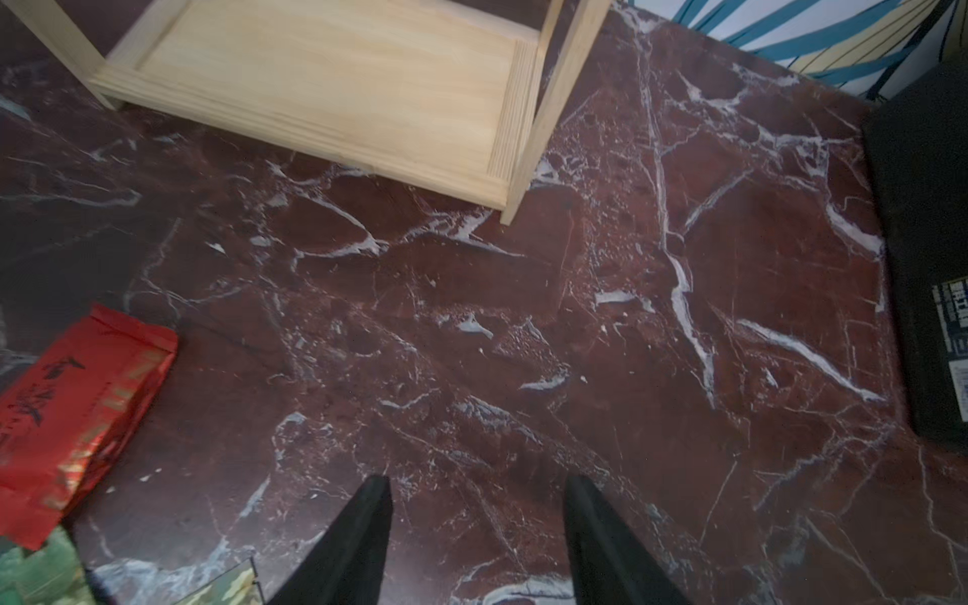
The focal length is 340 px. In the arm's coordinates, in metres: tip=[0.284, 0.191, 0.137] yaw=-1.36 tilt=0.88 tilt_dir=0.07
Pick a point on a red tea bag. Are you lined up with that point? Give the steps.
Red tea bag: at (75, 406)
Where the gripper would land if lowered vertically: (444, 471)
Offset right in the image: about -0.193 m
Offset up in the image: about 0.028 m
Image right, in the arm's axes = (cos(yaw), sin(yaw)) = (cos(-1.36), sin(-1.36)) = (0.209, -0.978)
Image up, in the arm's axes = (-sin(yaw), cos(yaw)) = (0.978, 0.209)
Move = offset right * image right + offset up * image up = -0.193 * (0.209, -0.978) + 0.028 * (0.978, 0.209) = (-0.013, 0.195) m
New position = tip + move = (0.284, 0.191) + (-0.013, 0.195) = (0.271, 0.386) m
Distance to move = sqrt((-0.013)^2 + 0.195^2) = 0.195 m
Lined up (within 0.02 m)? 0.195 >= 0.02, so no
